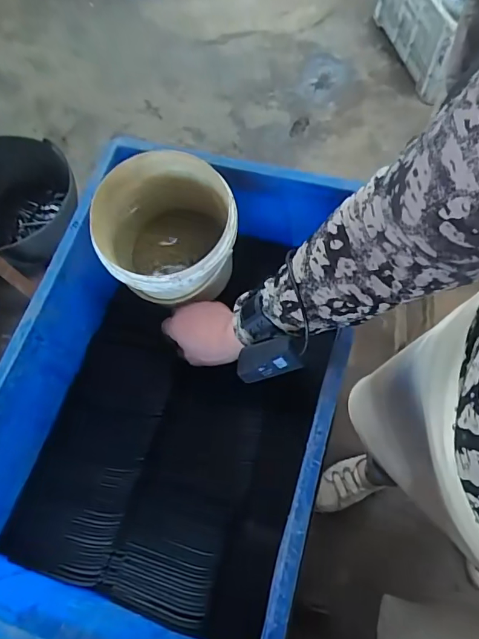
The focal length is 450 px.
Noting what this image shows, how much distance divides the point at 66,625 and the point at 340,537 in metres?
0.847

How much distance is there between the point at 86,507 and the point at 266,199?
0.432 metres

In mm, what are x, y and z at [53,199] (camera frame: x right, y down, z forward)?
(-599, -387, 1442)

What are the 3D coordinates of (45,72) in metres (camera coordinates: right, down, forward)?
(-0.770, -0.980, 1.779)

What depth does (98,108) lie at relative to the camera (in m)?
1.637

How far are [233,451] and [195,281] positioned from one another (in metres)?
0.221

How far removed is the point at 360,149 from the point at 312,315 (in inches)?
52.92

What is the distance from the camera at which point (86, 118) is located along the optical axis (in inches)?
64.80

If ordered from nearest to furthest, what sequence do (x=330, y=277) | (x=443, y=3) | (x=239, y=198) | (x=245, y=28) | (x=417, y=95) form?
(x=330, y=277)
(x=239, y=198)
(x=443, y=3)
(x=417, y=95)
(x=245, y=28)

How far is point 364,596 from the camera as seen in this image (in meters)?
1.023

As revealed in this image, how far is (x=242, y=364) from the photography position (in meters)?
0.436

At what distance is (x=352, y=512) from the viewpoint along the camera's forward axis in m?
1.078

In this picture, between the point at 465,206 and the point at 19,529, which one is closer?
the point at 465,206

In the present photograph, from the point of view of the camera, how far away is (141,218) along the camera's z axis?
0.598 meters

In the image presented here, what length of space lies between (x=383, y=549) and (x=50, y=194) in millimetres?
1386

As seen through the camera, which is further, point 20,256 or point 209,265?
point 20,256

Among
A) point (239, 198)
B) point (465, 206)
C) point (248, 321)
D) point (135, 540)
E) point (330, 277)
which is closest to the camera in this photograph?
point (465, 206)

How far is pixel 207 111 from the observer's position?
165.5cm

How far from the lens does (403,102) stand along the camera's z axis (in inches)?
65.47

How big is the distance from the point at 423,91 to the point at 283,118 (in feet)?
1.654

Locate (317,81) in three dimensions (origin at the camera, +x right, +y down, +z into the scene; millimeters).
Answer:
(301, -920, 1731)

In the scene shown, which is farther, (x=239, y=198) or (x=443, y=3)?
(x=443, y=3)

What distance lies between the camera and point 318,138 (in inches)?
62.16
